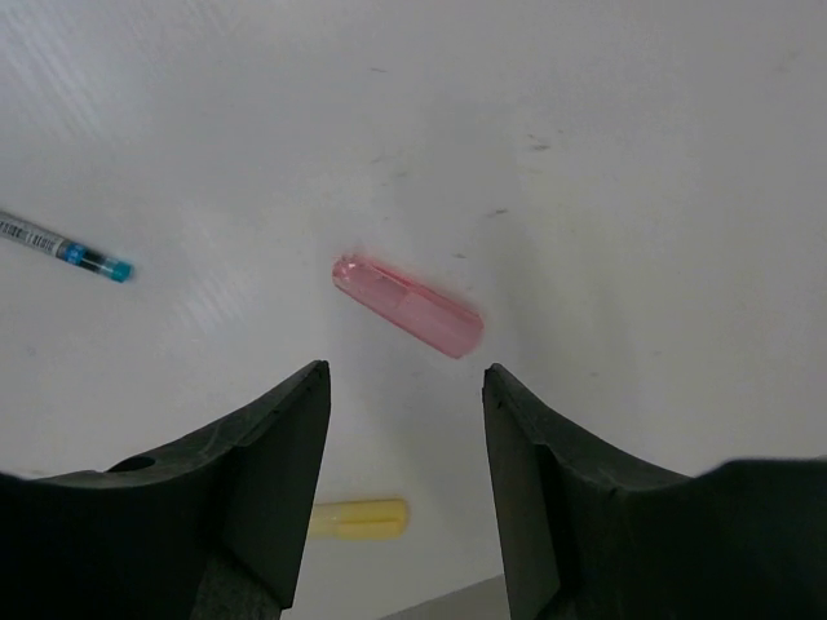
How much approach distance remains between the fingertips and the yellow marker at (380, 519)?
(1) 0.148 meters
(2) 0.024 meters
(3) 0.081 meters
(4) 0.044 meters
2
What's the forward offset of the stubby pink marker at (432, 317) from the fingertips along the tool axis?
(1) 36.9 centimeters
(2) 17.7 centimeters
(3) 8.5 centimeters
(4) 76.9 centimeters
3
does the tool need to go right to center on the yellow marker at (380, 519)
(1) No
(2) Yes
1
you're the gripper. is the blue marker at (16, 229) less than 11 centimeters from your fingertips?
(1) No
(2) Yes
1
